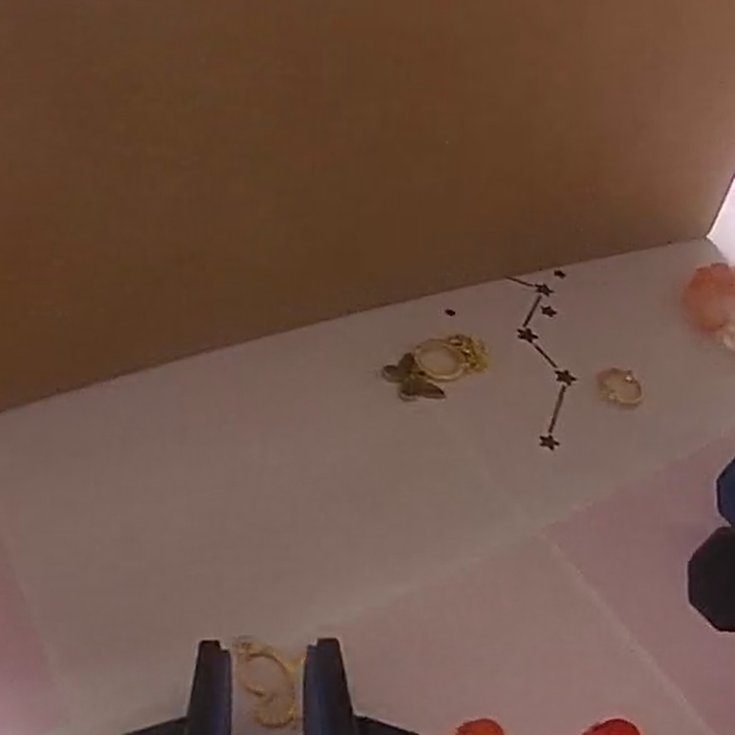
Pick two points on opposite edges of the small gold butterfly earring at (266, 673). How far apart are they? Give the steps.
Real size ≈ 1.6 cm
Endpoints: (264, 726), (268, 642)
Size in the image = √((268 - 264)² + (726 - 642)²) = 84 px
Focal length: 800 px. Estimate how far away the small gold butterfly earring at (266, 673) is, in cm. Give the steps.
Distance = focal length · real size / size in the image = 800 · 1.6 / 84 = 15.2 cm
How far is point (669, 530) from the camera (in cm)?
16.8
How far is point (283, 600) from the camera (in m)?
0.15
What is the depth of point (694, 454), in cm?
18.5
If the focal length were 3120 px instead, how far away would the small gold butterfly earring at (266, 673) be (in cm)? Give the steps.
Distance = focal length · real size / size in the image = 3120 · 1.6 / 84 = 59.4 cm
